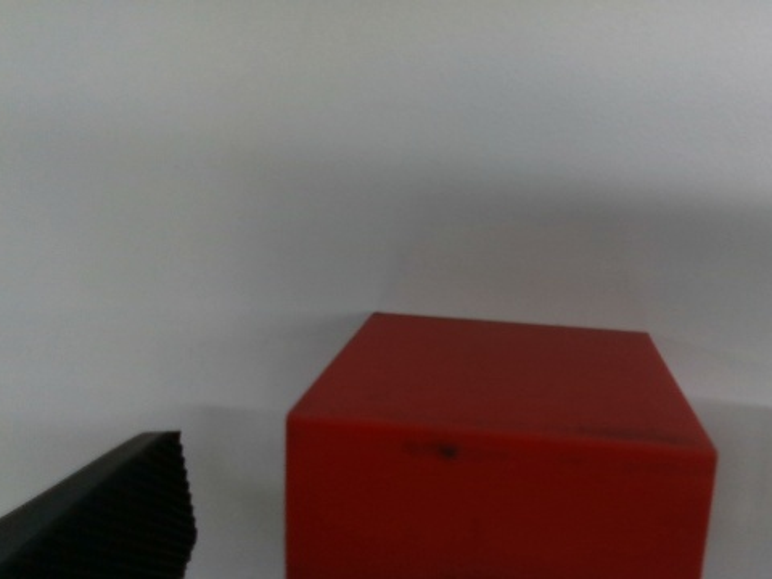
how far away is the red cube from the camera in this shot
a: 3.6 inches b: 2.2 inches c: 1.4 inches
a
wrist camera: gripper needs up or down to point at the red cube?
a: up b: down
a
